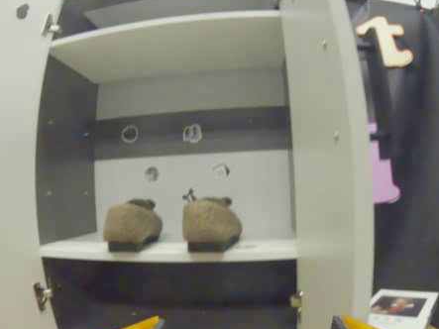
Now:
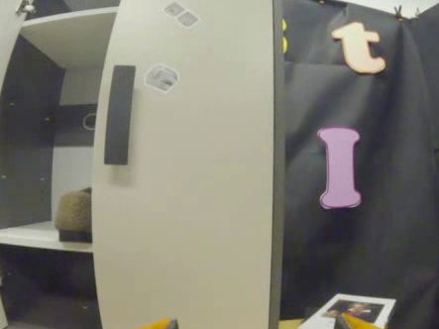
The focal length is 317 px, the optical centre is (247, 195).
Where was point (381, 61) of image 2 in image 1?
[408, 54]
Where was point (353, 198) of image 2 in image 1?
[392, 193]
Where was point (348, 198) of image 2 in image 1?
[388, 193]
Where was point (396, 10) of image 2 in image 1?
[416, 1]
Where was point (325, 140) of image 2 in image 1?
hidden
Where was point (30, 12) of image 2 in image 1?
[56, 32]
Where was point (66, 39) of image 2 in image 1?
[96, 55]
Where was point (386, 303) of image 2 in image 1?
[429, 297]
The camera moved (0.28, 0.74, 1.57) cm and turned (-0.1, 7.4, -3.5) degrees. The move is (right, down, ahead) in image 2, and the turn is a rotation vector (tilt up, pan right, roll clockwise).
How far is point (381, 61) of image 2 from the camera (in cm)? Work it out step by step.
Same point in image 1: (408, 54)
Lens distortion: too large to triangulate
Depth by eye ≈ 105.2 cm
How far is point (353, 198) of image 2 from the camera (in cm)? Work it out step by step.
Same point in image 1: (392, 193)
Lens distortion: too large to triangulate
Depth by eye ≈ 103.9 cm
